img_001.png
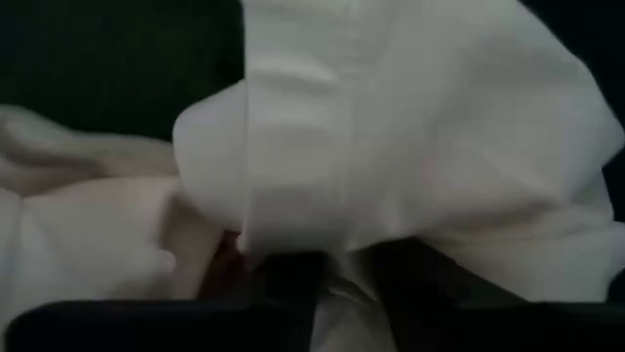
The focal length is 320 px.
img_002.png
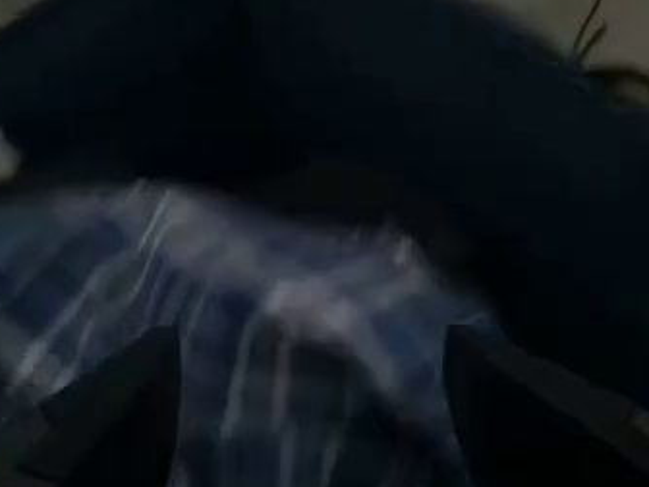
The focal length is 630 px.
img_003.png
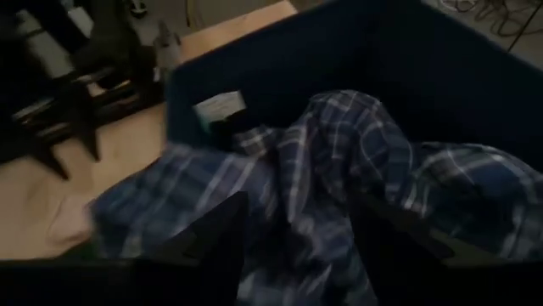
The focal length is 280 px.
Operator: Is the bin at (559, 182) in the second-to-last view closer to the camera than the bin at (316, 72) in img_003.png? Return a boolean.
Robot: True
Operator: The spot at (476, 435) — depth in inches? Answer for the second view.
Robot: 3.8 in
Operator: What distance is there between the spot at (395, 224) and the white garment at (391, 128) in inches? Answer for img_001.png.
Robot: 1.0 in
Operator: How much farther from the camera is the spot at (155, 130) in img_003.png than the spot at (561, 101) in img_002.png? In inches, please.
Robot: 11.3 in
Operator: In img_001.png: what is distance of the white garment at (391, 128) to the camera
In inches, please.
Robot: 3.1 in
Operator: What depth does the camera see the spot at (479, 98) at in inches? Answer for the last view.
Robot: 10.3 in
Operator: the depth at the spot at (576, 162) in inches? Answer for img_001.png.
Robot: 3.6 in
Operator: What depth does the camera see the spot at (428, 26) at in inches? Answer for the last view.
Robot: 11.1 in
